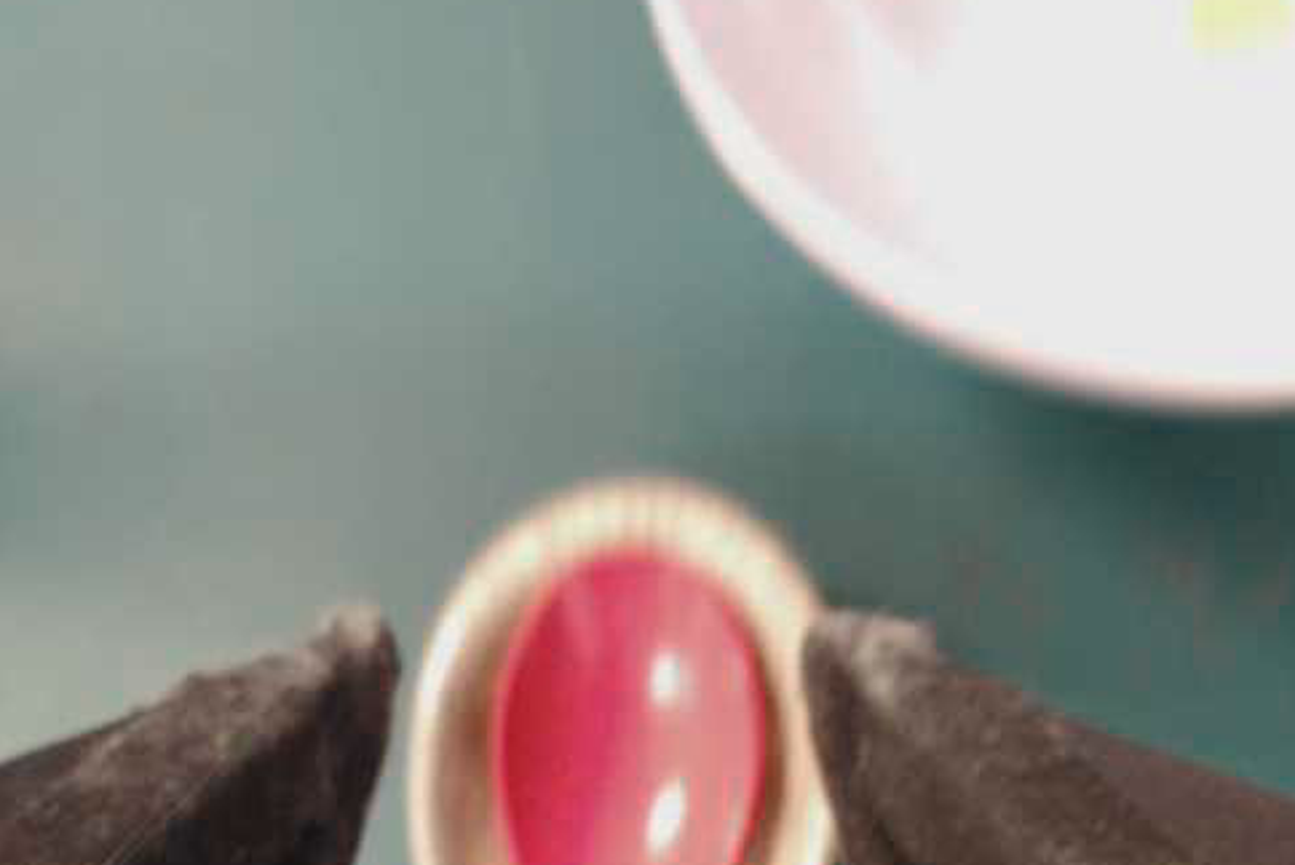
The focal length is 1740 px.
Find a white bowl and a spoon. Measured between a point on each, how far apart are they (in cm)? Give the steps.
White bowl: at (1146, 162), depth ≈ 27.0 cm
Spoon: at (627, 751), depth ≈ 25.4 cm
Gap across the image ≈ 12.1 cm
Depth gap = 27.0 − 25.4 = 1.6 cm
Total distance = √(gap across the image² + depth gap²) = √(12.1² + 1.6²) = 12.2 cm
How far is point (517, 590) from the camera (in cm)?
25.9
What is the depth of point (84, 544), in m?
0.302
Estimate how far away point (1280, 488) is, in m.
0.269
